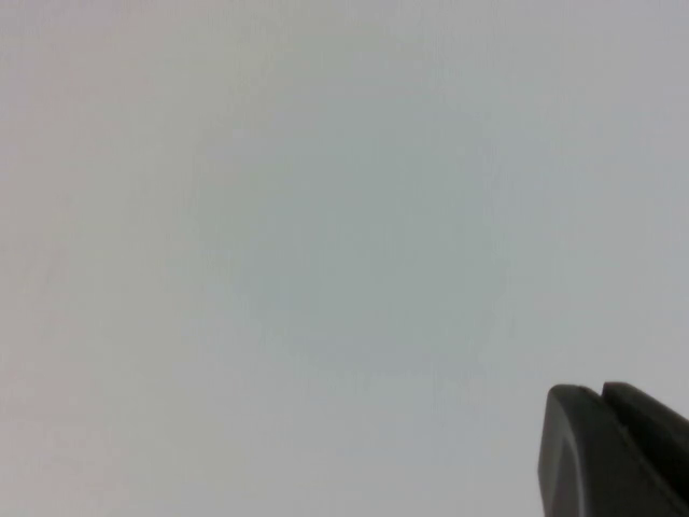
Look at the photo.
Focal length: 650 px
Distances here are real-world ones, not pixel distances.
What's the straight distance from the spot at (x=596, y=463) over to the spot at (x=551, y=433)? Tell me briefly.
Close to 2.4 cm.

Which is at less depth: the spot at (x=552, y=443) or the spot at (x=596, y=463)? Answer in a sentence.
That's the spot at (x=596, y=463).

I want to know how far the spot at (x=600, y=435) is from the camera. Tell me briefly.
9.1 cm, roughly.

